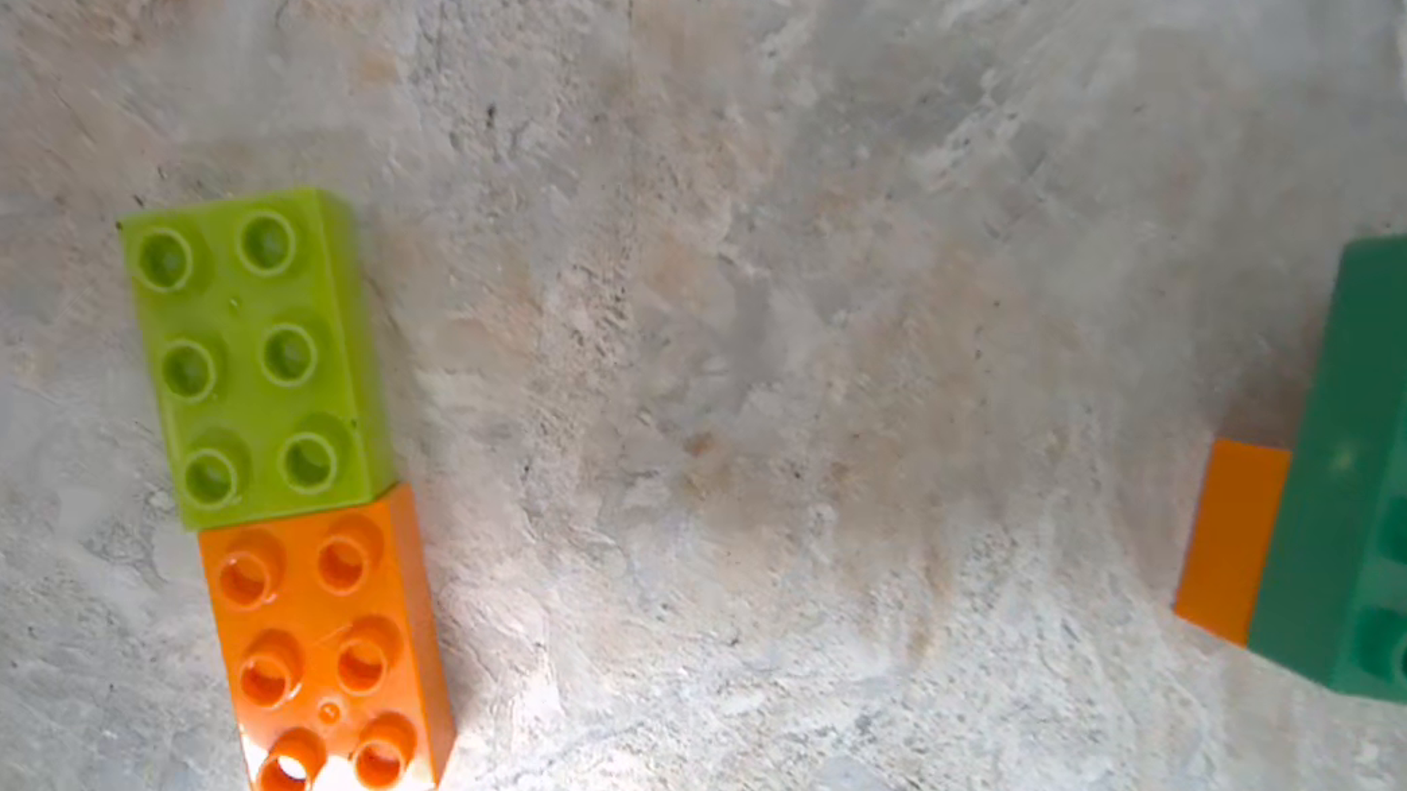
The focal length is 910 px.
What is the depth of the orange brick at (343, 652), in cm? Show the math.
Actual span ≈ 3.3 cm
Edges: (229, 677), (433, 633)
Span in pixels = √((433 - 229)² + (677 - 633)²) = 209 px
Distance = focal length · actual span / span in pixels = 910 · 3.3 / 209 = 14.4 cm
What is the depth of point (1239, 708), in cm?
17.5
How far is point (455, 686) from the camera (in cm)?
17.4
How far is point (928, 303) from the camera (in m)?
0.165
